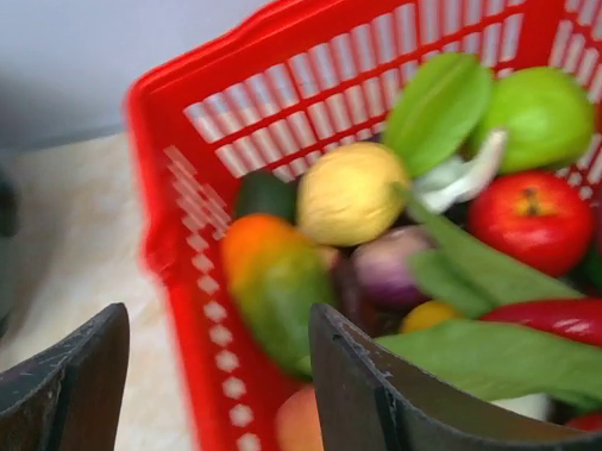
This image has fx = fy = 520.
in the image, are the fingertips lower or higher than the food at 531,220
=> lower
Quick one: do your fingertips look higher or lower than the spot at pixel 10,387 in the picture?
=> higher
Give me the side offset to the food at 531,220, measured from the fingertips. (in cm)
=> right 20.0
